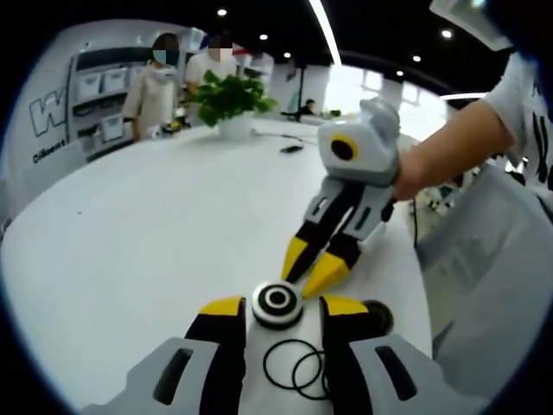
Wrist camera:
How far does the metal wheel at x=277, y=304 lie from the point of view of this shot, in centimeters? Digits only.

12.8

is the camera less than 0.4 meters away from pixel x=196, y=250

yep

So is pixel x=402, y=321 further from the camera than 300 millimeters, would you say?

nope

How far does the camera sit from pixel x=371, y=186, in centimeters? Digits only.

16.5

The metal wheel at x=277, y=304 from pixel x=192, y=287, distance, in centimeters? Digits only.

8.4

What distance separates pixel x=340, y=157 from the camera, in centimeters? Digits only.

16.1

